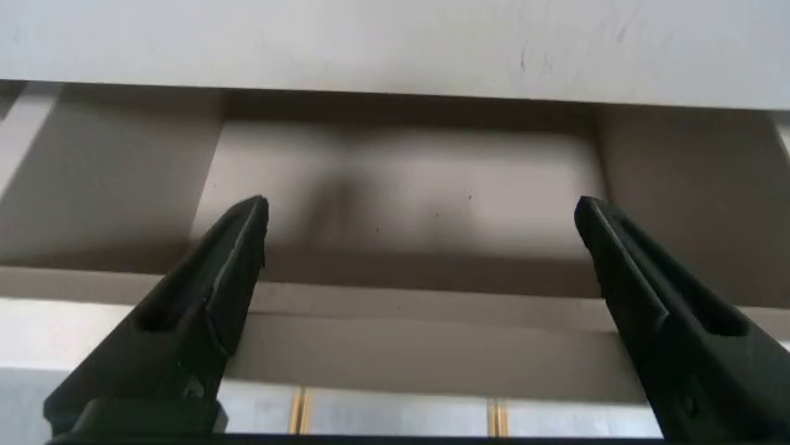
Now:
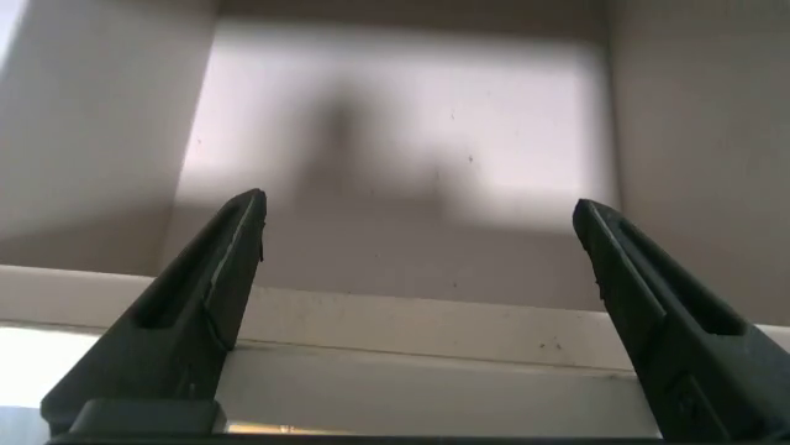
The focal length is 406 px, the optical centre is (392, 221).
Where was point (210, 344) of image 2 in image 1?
on the gripper
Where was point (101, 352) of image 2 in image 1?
on the gripper
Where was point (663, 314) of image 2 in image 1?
on the gripper
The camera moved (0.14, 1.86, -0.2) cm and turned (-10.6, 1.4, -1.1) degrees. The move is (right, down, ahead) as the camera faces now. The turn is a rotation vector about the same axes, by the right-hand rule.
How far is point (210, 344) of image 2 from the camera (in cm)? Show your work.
Same point in image 1: it moves with the camera, so can't triangulate
Estimated depth ≈ 8.8 cm
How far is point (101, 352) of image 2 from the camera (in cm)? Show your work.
Same point in image 1: it moves with the camera, so can't triangulate
Estimated depth ≈ 7.0 cm
